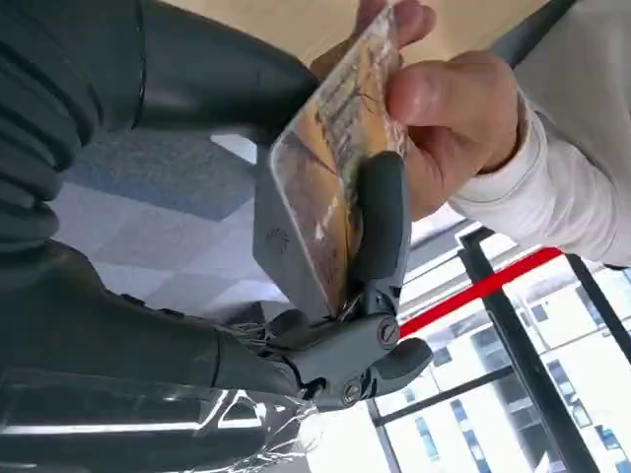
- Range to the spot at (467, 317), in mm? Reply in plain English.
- From where the picture was taken, the spot at (467, 317) is about 3584 mm away.
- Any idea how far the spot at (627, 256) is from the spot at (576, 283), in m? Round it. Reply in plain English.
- The direct distance between the spot at (627, 256) and the spot at (576, 283) works out to 2.75 m.
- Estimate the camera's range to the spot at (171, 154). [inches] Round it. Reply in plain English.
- The range from the camera to the spot at (171, 154) is 65 in.
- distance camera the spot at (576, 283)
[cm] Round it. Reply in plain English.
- In this image, the depth of the spot at (576, 283) is roughly 300 cm.
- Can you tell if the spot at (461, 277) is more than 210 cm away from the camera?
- Yes.
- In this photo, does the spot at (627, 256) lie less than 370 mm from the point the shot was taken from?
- No.
